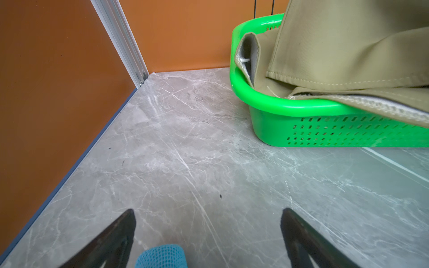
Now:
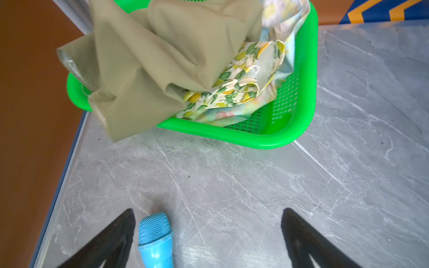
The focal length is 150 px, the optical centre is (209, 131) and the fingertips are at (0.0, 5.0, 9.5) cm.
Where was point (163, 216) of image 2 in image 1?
[179, 251]
